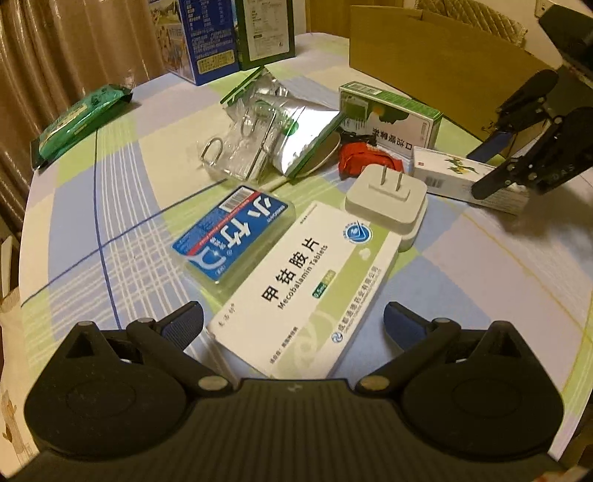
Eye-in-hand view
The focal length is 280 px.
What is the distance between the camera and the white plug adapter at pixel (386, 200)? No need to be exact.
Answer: Around 19cm.
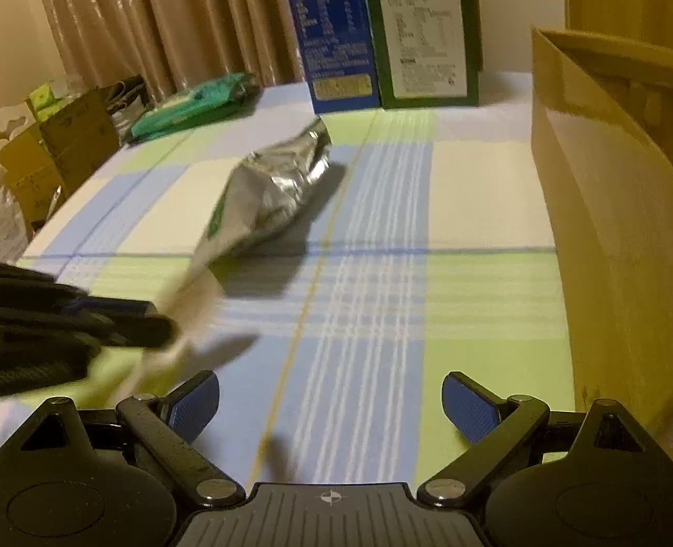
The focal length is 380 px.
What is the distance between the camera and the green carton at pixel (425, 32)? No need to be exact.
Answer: Around 38cm.
